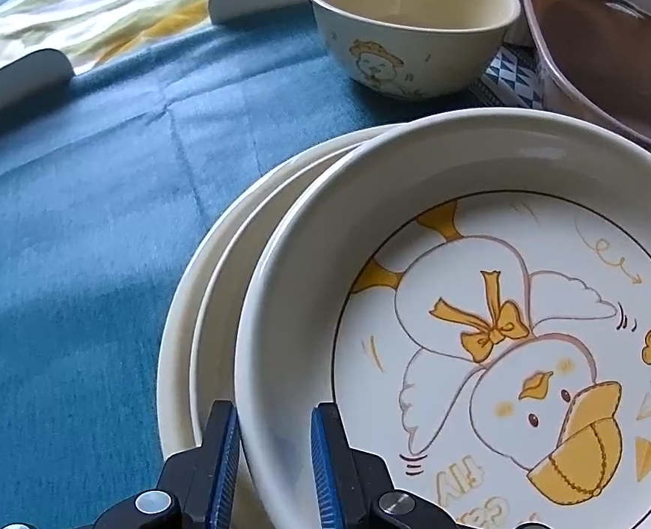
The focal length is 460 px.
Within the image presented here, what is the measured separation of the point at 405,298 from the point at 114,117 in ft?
0.726

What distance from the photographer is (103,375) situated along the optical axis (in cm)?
17.9

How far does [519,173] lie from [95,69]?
29.4 centimetres

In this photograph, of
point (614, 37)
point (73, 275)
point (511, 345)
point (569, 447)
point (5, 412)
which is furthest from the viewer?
point (614, 37)

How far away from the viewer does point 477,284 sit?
0.160 metres

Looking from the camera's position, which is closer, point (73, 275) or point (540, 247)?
point (540, 247)

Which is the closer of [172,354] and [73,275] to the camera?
[172,354]

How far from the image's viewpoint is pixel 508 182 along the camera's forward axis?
0.173m

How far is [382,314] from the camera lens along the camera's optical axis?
0.513 ft

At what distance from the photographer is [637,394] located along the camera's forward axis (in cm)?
12.8

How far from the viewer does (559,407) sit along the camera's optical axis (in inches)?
5.25

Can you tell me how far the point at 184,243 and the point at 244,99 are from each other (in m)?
0.106

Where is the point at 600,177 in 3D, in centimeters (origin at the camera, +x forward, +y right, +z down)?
(15.6, 10.8, -3.6)

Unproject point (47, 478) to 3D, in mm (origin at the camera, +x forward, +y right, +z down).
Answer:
(153, -116, 90)

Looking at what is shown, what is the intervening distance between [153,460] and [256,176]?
0.476 ft

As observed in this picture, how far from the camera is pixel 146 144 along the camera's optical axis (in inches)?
9.83

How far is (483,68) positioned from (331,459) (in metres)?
0.225

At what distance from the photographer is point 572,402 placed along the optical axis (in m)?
0.133

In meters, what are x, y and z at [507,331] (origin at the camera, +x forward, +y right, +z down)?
(0.149, 0.063, 0.022)

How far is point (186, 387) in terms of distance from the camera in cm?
13.6

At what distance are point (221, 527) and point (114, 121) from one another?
263 mm

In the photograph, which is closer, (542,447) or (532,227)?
(542,447)

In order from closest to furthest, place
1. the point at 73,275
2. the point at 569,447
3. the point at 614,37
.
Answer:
the point at 569,447
the point at 73,275
the point at 614,37
